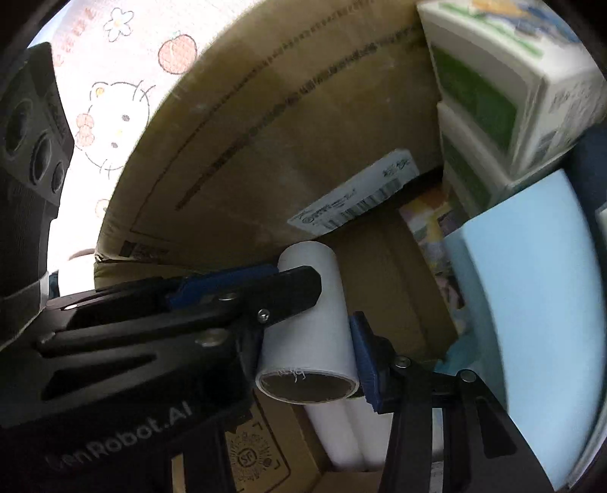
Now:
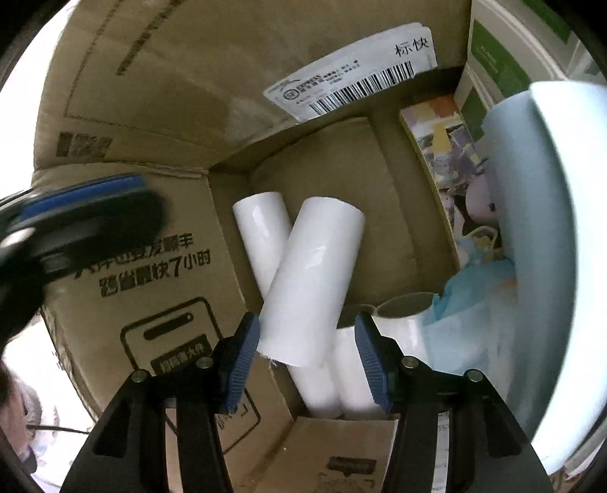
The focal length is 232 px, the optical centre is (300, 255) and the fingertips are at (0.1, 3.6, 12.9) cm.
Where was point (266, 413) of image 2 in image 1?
[296, 467]
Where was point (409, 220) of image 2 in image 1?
[414, 301]
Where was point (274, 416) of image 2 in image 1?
[304, 471]
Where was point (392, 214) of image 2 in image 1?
[400, 298]
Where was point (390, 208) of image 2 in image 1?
[397, 293]
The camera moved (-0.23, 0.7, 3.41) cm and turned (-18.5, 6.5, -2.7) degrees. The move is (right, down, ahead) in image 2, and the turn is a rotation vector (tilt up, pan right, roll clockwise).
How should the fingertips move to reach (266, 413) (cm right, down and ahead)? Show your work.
In image 1: (296, 467)
Lens distortion: too large to triangulate
Depth by eye ≈ 13.7 cm
Right of the camera ≈ -2.5 cm
Down from the camera ≈ 11.4 cm
Offset = (right, down, depth) − fingertips = (-2.5, 11.4, 13.7) − (0.1, 3.6, 12.9) = (-2.6, 7.8, 0.8) cm
Between the fingers? no
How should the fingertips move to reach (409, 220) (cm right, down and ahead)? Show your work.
In image 1: (414, 301)
Lens distortion: too large to triangulate
Depth by eye ≈ 13.2 cm
Right of the camera ≈ 6.8 cm
Down from the camera ≈ -2.2 cm
Offset = (right, down, depth) − fingertips = (6.8, -2.2, 13.2) − (0.1, 3.6, 12.9) = (6.7, -5.8, 0.3) cm
Between the fingers? no
